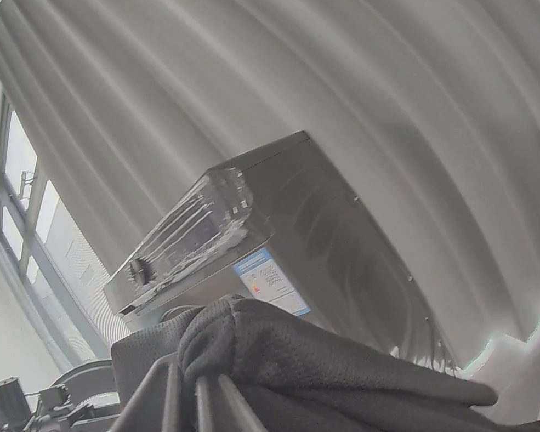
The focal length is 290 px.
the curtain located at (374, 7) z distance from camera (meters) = 0.596
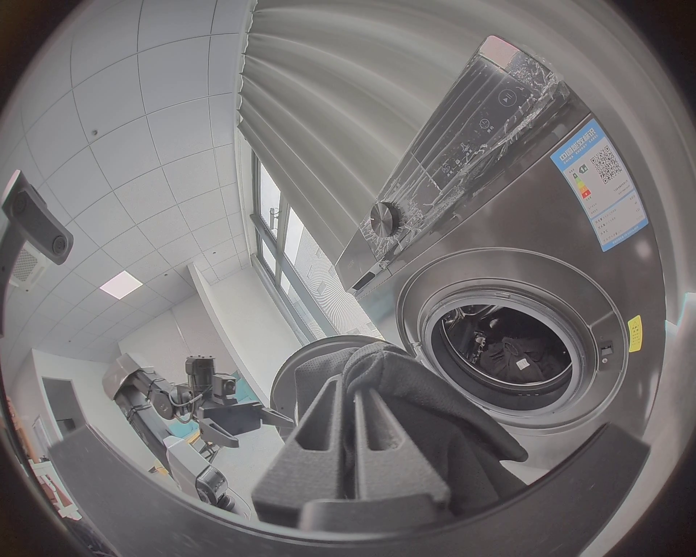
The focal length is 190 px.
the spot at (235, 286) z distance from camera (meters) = 3.675
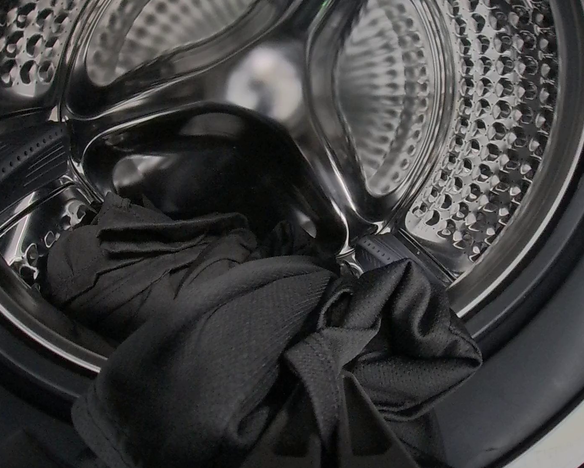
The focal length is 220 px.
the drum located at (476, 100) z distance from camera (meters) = 0.196
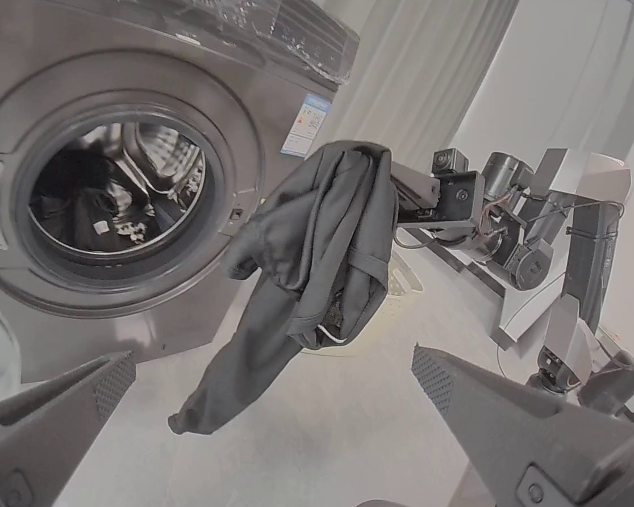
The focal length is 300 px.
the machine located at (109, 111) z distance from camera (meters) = 0.253
